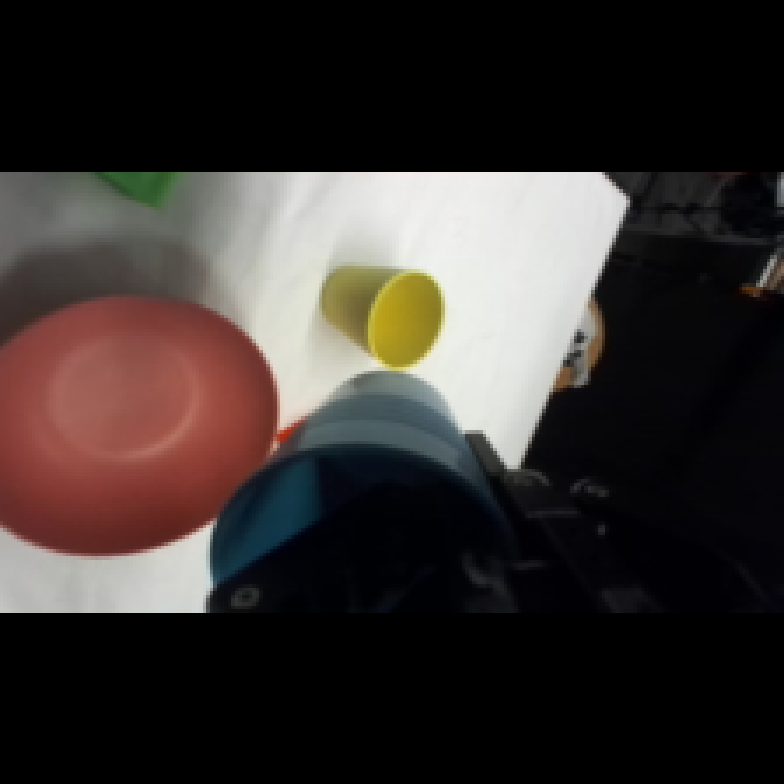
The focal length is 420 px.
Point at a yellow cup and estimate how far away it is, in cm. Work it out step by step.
Location: (397, 316)
Endpoints: (341, 269), (431, 341)
Span in pixels = sqrt((431 - 341)^2 + (341 - 269)^2) = 115 px
Actual span: about 9.8 cm
Depth = focal length * actual span / span in pixels = 420 * 9.8 / 115 = 35.8 cm
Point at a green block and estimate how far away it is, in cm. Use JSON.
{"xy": [152, 190], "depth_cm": 22.4}
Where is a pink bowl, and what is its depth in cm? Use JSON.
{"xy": [127, 421], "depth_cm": 30.3}
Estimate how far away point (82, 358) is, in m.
0.272
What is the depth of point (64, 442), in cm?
28.1
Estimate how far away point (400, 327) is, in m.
0.384
